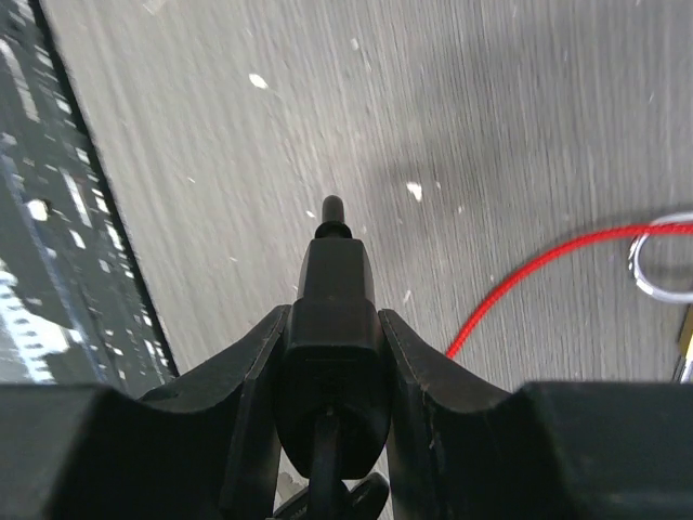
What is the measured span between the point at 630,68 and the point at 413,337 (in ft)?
0.61

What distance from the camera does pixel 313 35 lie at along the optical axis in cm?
22.2

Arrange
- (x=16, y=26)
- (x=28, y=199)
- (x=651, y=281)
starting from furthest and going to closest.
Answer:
1. (x=28, y=199)
2. (x=16, y=26)
3. (x=651, y=281)

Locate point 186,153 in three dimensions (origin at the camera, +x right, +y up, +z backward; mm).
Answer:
(-93, 67, -256)

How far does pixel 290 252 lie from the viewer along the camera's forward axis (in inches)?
10.45

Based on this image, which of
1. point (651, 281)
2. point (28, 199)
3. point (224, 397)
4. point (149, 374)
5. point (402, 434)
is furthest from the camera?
point (149, 374)

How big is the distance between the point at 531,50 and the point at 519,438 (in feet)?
0.71

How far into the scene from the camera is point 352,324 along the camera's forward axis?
0.10 meters

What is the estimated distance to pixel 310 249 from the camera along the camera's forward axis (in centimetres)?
12.5

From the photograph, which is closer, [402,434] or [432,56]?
[402,434]

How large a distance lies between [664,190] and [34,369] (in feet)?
1.47

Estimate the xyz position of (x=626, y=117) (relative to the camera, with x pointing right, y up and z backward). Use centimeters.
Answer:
(14.1, 7.2, -20.7)

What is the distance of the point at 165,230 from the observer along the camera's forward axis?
277 millimetres

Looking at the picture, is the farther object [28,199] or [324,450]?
[28,199]

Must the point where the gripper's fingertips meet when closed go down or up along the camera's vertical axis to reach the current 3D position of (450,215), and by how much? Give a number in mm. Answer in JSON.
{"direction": "up", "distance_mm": 46}

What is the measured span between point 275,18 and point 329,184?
91 mm

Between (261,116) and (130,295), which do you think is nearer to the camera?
(261,116)

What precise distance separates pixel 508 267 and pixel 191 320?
8.31 inches

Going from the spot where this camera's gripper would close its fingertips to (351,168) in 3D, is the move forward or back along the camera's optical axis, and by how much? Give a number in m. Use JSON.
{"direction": "forward", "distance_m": 0.092}

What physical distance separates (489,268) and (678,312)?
0.10 m

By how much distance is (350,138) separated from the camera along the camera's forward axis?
0.773 feet

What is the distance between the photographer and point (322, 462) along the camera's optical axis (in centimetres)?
9.1

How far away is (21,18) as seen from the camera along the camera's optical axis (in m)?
0.25

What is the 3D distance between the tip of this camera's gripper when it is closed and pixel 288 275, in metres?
0.13

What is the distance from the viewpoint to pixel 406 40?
21.4 cm

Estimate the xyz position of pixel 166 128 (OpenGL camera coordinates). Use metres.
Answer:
(-0.105, 0.082, -0.254)

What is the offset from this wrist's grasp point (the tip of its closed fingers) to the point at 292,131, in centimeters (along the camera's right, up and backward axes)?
(-2.5, 9.3, -9.1)
